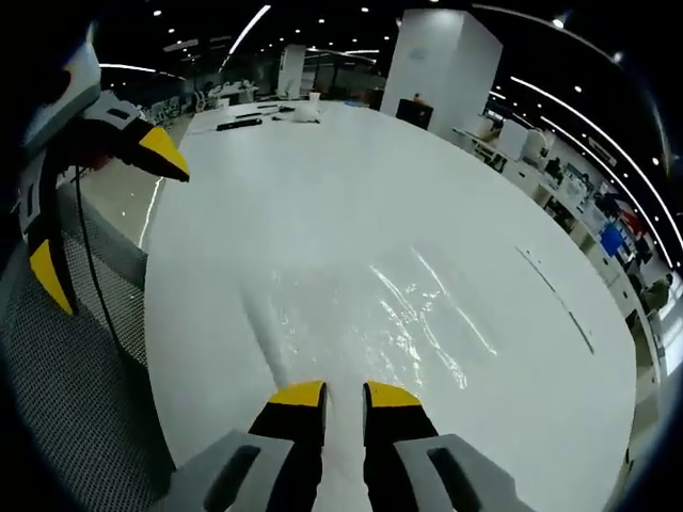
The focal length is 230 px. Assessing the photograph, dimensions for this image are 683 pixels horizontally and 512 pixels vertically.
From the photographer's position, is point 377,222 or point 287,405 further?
point 377,222

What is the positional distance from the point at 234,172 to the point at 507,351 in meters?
0.507

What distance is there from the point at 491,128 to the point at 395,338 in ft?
8.213

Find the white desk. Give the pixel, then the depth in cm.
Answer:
[320,182], 36.2 cm

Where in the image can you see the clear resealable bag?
(412, 314)

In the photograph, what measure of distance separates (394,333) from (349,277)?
73 millimetres

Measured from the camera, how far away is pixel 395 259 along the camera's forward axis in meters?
0.263

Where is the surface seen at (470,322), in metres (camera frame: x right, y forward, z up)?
(0.142, 0.218, -0.057)

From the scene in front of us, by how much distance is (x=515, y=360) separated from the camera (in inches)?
7.49

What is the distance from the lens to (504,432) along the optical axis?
134mm

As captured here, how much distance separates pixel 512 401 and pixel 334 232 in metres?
0.292

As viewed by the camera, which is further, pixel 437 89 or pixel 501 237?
pixel 437 89

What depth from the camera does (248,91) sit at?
299.1 centimetres

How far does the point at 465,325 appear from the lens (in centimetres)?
21.4

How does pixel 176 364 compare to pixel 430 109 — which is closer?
pixel 176 364

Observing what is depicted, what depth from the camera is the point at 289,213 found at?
0.290 m

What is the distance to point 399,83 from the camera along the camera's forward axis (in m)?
1.920

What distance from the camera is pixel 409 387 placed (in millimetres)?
165

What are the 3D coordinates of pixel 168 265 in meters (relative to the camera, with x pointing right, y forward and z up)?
(-0.199, 0.201, 0.008)
